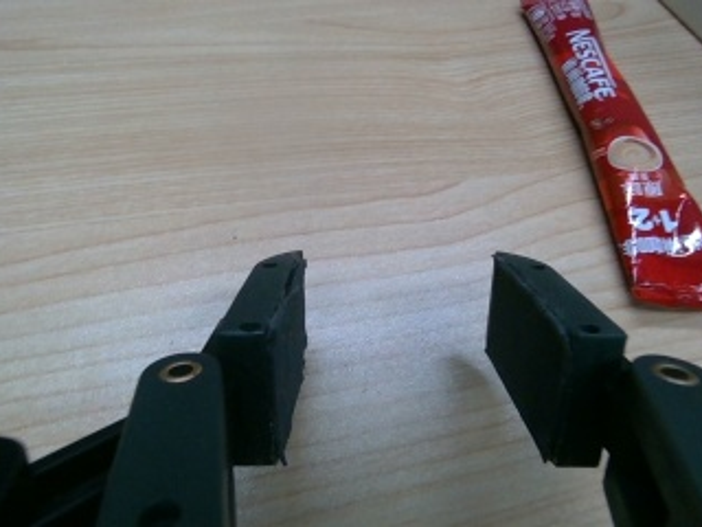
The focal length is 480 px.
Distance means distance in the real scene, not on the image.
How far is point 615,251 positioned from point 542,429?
0.265 ft

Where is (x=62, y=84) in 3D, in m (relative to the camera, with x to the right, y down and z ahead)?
(-0.100, -0.062, 0.162)

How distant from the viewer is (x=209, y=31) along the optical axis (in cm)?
18.4

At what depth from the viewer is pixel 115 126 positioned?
0.15 meters

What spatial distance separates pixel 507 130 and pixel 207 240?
10.5cm

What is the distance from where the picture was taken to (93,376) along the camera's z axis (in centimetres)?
10.7

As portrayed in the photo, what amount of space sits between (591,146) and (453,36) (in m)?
0.08

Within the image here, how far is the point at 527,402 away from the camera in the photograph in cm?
8.0

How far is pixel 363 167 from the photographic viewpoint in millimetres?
148

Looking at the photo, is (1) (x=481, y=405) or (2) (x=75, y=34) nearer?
(1) (x=481, y=405)

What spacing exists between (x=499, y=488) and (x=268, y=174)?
0.10 meters

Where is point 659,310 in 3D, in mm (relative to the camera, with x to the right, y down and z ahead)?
(81, 12, 125)

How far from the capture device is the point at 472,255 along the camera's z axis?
0.13m

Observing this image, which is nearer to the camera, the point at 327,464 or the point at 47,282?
the point at 327,464

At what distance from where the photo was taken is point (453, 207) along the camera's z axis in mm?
140

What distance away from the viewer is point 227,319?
0.07 metres

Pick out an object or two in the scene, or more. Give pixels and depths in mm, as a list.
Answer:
- red Nescafe sachet (637, 178): 137 mm

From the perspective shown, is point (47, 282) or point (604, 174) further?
point (604, 174)
